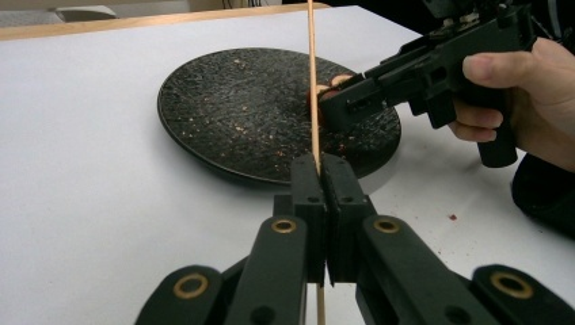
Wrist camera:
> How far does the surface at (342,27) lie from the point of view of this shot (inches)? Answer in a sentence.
The camera sees the surface at (342,27) at a depth of 19.7 inches.
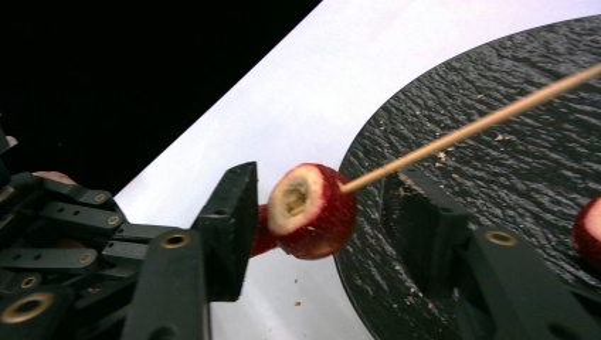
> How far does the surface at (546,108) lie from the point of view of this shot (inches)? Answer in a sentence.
The camera sees the surface at (546,108) at a depth of 6.3 inches.
